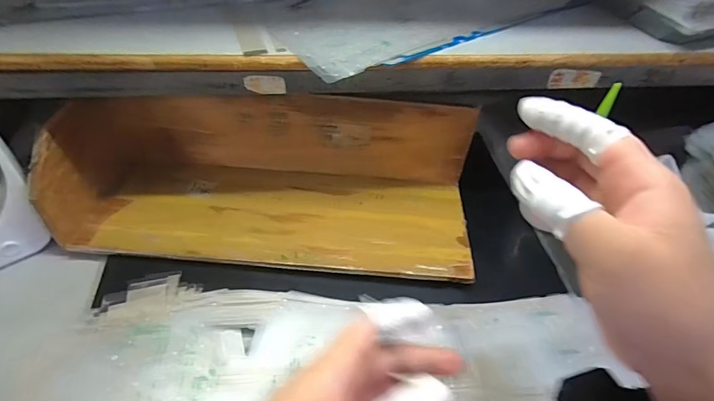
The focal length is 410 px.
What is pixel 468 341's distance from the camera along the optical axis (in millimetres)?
341

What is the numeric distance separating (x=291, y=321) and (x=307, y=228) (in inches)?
5.34

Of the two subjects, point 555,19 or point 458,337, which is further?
point 555,19

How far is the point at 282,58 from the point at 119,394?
287 mm

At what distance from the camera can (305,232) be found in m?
0.459

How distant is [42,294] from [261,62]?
306 mm

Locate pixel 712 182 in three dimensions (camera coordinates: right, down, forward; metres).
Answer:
(0.407, -0.021, 0.473)

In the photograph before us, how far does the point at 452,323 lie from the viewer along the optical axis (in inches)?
13.93

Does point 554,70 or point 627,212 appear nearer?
point 627,212

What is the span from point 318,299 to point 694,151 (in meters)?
0.467

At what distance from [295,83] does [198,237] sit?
205 mm

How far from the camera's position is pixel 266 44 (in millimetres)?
365

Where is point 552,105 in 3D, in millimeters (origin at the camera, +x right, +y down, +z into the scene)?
(106, -52, 224)

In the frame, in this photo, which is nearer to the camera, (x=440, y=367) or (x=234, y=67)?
(x=440, y=367)

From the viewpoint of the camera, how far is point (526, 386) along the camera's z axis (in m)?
0.311

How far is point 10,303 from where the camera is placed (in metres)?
0.392

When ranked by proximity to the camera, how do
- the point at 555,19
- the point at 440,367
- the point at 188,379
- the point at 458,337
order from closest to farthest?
1. the point at 440,367
2. the point at 188,379
3. the point at 458,337
4. the point at 555,19

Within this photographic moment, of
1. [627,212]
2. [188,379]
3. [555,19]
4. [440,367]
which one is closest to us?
[627,212]

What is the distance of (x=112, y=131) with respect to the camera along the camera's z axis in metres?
0.490

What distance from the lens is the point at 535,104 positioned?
0.747 ft

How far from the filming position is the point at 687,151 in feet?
1.610

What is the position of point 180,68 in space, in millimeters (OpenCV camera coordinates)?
(-149, -111, 347)

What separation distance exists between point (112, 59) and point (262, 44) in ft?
0.396
